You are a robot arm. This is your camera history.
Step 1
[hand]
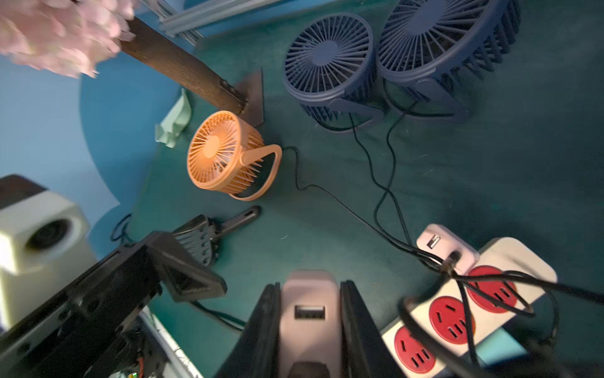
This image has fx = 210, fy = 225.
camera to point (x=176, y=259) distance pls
It's about 18.4 cm away.
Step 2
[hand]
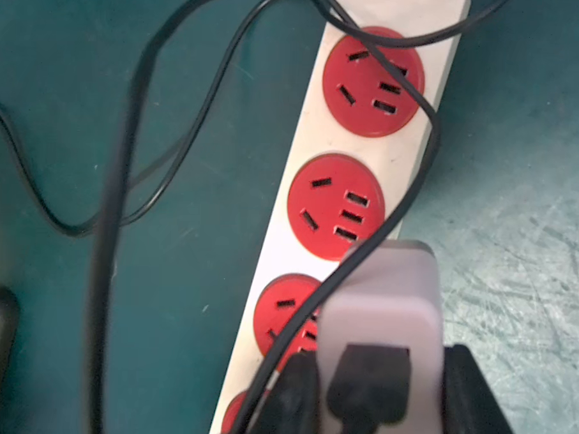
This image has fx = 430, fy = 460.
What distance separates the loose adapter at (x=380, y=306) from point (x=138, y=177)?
Somewhere around 18.0 cm.
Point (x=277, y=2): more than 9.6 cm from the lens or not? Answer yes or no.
Yes.
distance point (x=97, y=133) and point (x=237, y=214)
8.6 cm or so.
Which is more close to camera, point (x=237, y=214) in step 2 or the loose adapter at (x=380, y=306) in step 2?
The nearer one is the loose adapter at (x=380, y=306) in step 2.
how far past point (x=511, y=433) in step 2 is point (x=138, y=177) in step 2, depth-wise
16.7 cm behind.
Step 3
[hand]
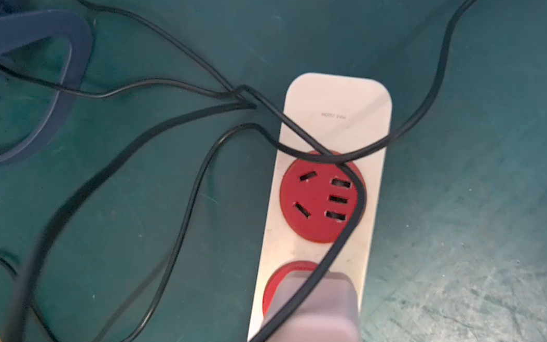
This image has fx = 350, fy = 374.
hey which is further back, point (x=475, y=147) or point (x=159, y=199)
Point (x=159, y=199).
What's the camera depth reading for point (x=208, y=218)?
Maybe 19.7 cm.
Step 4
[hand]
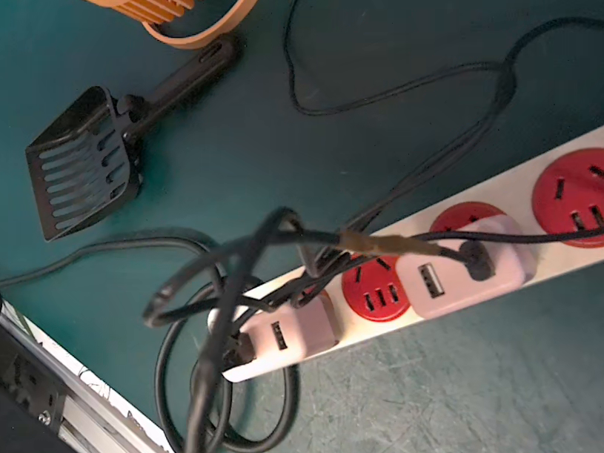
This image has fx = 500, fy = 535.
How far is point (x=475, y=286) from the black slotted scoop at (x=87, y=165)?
I get 31.0 cm.
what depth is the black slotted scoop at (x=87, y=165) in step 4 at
Somewhere near 40.6 cm.
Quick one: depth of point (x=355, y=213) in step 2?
I'd say 15.9 cm.
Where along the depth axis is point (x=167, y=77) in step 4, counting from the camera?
It's about 38.0 cm away.
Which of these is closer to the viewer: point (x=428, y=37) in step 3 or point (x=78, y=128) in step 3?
Point (x=428, y=37) in step 3 is nearer the lens.
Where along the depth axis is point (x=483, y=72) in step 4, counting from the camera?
That's 28.6 cm.
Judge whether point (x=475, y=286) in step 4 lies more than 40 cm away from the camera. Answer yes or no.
No.
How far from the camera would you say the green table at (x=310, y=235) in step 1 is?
33.2 cm.
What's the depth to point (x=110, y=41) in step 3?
I'd say 22.1 cm.
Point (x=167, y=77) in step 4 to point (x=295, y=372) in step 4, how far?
About 22.6 cm apart.
